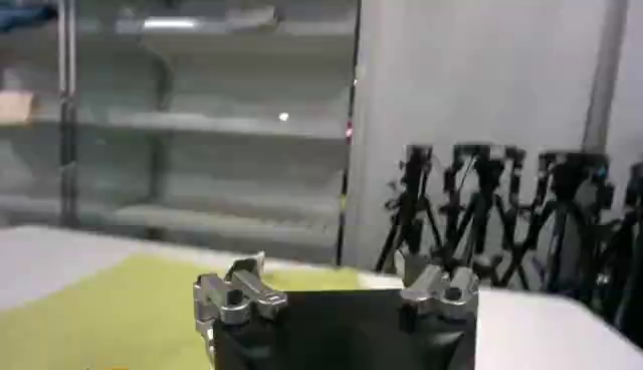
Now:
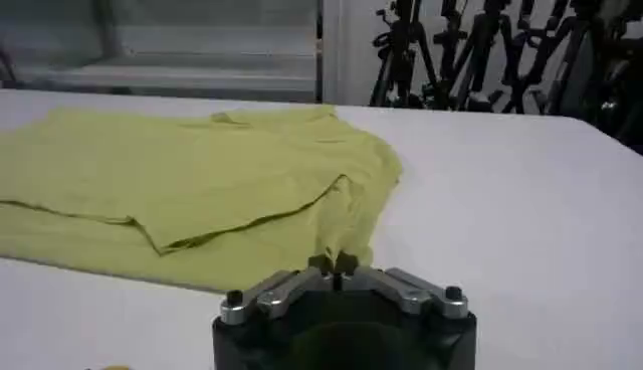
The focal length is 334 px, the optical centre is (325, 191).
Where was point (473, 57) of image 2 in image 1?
[474, 225]
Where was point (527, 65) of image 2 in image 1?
[522, 235]
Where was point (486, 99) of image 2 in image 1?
[489, 262]
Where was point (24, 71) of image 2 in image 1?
[84, 208]
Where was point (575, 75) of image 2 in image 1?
[566, 248]
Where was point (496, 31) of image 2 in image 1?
[491, 206]
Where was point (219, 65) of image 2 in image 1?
[249, 215]
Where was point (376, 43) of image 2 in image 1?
[387, 206]
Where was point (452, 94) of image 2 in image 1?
[456, 256]
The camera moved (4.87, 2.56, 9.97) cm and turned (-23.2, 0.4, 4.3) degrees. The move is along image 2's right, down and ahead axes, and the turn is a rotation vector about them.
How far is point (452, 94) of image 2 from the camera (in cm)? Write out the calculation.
In image 1: (456, 256)
Lens distortion: small
Without the rotation = (456, 256) rotated by (23.2, -0.4, -4.3) degrees = (454, 109)
Parallax in y = 109 - 94 = 15 px
Pixels from centre = 109 - 191 = -82 px
Depth = (focal length * move down - pixels from centre * move ahead) / parallax = (334 * 2.56 - (-82) * 9.97) / 15 = (855.04 - (-817.54)) / 15 = 1672.58 / 15 = 111.5 cm
